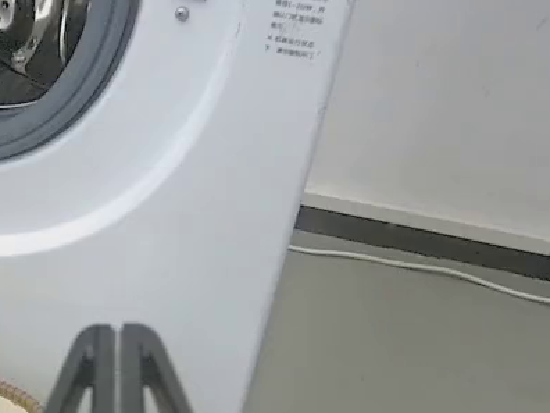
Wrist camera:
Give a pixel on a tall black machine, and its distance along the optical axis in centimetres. I don't see a tall black machine.
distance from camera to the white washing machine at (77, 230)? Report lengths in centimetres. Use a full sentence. The camera sees the white washing machine at (77, 230) at a depth of 53.4 centimeters.
